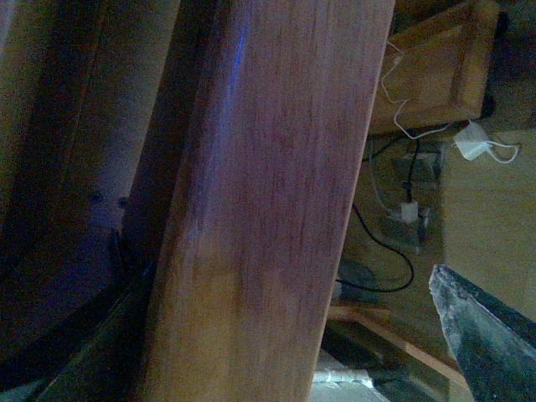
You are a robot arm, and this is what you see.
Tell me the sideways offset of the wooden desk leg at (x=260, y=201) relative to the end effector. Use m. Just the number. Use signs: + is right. -0.011
